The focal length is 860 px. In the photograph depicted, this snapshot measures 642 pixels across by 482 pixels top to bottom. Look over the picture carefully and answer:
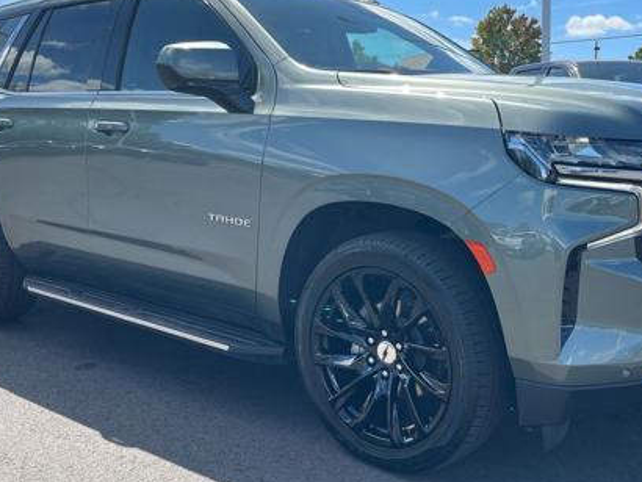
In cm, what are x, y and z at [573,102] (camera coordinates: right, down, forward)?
(85, -46, 281)

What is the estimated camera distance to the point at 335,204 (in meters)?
3.31

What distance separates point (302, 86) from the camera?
3.45 m

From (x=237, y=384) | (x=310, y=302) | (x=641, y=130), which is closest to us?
(x=641, y=130)

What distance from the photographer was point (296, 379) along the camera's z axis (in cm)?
449

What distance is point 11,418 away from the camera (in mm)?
3964

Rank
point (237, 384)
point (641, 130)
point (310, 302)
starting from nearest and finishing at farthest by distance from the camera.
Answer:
point (641, 130) < point (310, 302) < point (237, 384)

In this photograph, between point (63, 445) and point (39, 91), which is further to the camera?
point (39, 91)

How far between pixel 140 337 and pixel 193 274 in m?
1.56

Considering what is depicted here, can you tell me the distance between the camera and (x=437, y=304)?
3.00 metres

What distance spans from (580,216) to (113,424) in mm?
2277

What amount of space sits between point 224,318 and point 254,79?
3.51 feet

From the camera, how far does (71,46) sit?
4724 millimetres

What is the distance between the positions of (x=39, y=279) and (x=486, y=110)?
120 inches

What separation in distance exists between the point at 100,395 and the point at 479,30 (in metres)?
65.4

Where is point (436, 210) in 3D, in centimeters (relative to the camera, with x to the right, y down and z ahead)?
(40, -11, 296)

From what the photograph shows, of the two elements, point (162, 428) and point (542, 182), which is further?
point (162, 428)

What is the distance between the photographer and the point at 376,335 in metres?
3.28

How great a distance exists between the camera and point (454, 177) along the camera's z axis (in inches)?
114

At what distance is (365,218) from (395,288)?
0.38 m

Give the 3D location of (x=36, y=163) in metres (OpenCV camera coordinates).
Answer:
(-1.53, -0.42, 4.70)

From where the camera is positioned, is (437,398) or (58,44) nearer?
(437,398)

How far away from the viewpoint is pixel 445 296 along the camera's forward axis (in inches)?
117
